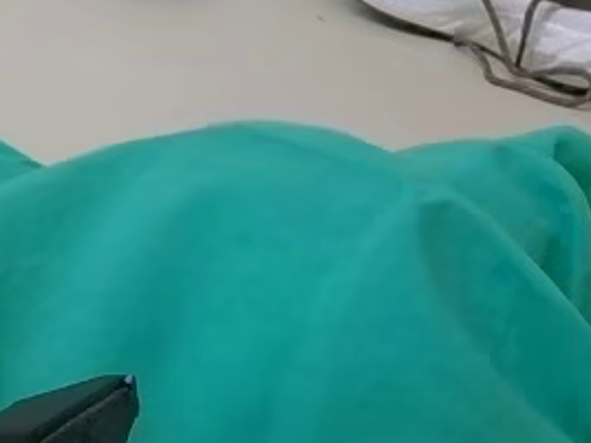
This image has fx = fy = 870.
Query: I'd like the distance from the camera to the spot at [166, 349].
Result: Roughly 16.2 cm.
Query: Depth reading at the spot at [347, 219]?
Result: Roughly 17.8 cm.
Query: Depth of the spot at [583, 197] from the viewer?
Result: Roughly 22.4 cm.
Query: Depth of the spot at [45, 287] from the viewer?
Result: Roughly 17.1 cm.
